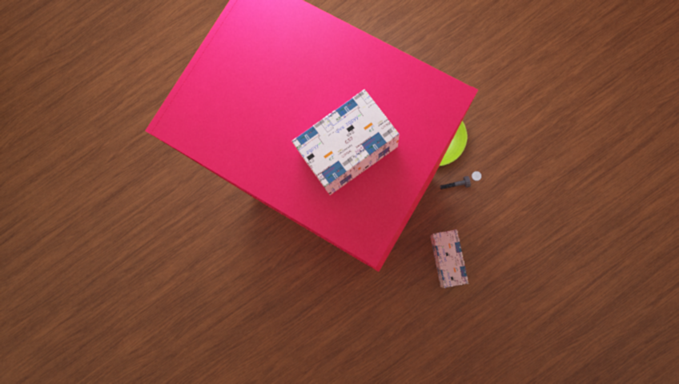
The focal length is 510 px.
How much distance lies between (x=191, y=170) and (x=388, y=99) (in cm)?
81.4

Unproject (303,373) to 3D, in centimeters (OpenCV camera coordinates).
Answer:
(-9.1, 45.1, 125.9)

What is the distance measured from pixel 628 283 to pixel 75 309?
1.404 meters

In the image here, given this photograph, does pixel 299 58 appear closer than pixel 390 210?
No

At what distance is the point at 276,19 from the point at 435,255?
2.376ft

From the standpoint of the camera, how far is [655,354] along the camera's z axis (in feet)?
3.936

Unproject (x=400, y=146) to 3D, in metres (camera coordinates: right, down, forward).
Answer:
(0.084, -0.062, 0.697)

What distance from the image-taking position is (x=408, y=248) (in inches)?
50.72

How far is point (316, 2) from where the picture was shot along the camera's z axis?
142.2cm

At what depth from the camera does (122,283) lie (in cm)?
133.5

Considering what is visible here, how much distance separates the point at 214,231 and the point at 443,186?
606mm

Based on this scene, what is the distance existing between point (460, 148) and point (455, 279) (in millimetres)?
336

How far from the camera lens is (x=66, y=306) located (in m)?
1.337

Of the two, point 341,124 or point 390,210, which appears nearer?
point 341,124

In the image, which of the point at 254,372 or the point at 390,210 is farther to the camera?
the point at 254,372

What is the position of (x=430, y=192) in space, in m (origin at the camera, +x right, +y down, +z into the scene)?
(0.235, 0.001, 1.307)

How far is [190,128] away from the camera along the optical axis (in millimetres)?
726

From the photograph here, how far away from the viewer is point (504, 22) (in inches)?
53.81

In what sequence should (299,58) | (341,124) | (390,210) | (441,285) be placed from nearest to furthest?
(341,124), (390,210), (299,58), (441,285)

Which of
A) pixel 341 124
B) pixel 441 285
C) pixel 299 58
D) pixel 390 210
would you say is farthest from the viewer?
pixel 441 285

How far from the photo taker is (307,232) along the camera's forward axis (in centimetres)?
131.7

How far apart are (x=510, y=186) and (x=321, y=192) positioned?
755 mm

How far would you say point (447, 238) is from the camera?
1.213m
